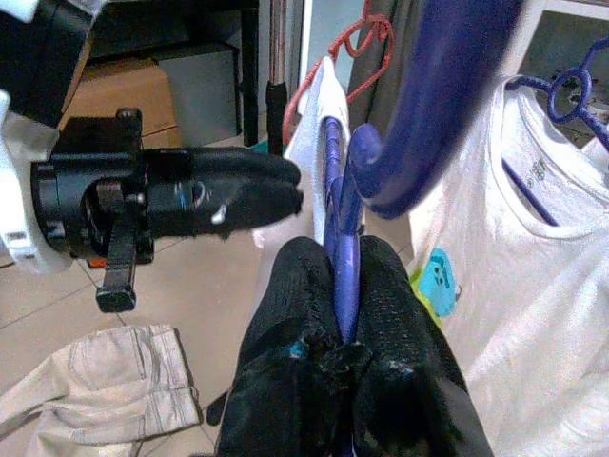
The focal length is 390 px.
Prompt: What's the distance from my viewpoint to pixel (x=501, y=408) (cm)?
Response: The depth is 38.3 centimeters.

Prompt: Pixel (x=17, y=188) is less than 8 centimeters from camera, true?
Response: No.

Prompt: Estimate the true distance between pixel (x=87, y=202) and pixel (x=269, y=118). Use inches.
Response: Roughly 17.9 inches.

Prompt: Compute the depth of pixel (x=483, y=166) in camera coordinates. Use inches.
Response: 16.0 inches, roughly.

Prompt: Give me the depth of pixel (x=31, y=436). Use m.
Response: Pixel (x=31, y=436) sits about 0.830 meters away.

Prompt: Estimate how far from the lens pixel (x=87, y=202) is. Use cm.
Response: That's 15.2 centimeters.

